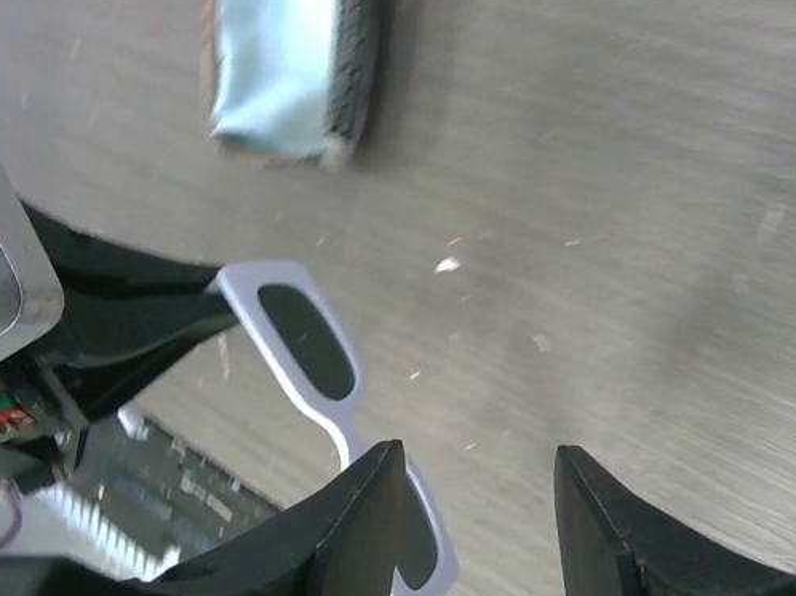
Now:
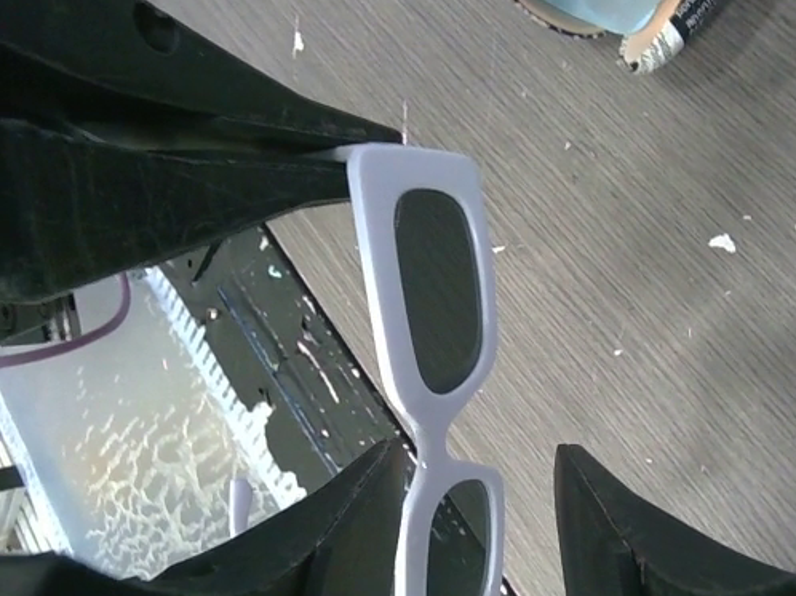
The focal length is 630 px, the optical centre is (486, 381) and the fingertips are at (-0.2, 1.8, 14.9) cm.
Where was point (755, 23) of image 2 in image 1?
[399, 115]
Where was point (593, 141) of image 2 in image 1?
[336, 231]
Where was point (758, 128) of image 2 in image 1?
[434, 180]
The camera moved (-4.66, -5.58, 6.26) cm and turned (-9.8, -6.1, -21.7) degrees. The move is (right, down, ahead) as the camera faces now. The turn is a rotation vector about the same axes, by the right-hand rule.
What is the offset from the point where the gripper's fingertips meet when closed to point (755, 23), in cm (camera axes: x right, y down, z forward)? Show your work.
In image 1: (399, 115)
Lens distortion: small
Without the rotation = (399, 115) rotated by (9.8, 6.1, 21.7) degrees = (596, -23)
Parallax in x = 596 - 755 = -159 px
Pixels from centre = 596 - 486 = 110 px
Depth = (focal length * move right - pixels from centre * move ahead) / parallax = (630 * (-4.66) - 110 * 6.26) / (-159) = (-2935.8 - 688.6) / (-159) = -3624.4 / (-159) = 22.8 cm
Right of the camera: about 9.9 cm
Down from the camera: about -13.1 cm
Offset = (right, down, depth) - fingertips = (9.9, -13.1, 22.8) - (-0.2, 1.8, 14.9) = (10.1, -14.9, 7.9) cm
Between the fingers? no
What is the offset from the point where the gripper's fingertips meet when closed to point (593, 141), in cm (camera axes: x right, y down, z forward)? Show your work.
In image 1: (336, 231)
Lens distortion: small
Without the rotation = (336, 231) rotated by (9.8, 6.1, 21.7) degrees = (486, 81)
Parallax in x = 486 - 593 = -107 px
Pixels from centre = 486 - 486 = 0 px
Depth = (focal length * move right - pixels from centre * move ahead) / parallax = (630 * (-4.66) - 0 * 6.26) / (-107) = (-2935.8 - 0) / (-107) = -2935.8 / (-107) = 27.4 cm
Right of the camera = (x - centre x) * depth / focal length = (593 - 486) * 27.4 / 630 = 4.7 cm
Down from the camera = (y - centre y) * depth / focal length = (141 - 381) * 27.4 / 630 = -10.4 cm
Offset = (right, down, depth) - fingertips = (4.7, -10.4, 27.4) - (-0.2, 1.8, 14.9) = (4.9, -12.2, 12.5) cm
Between the fingers? no
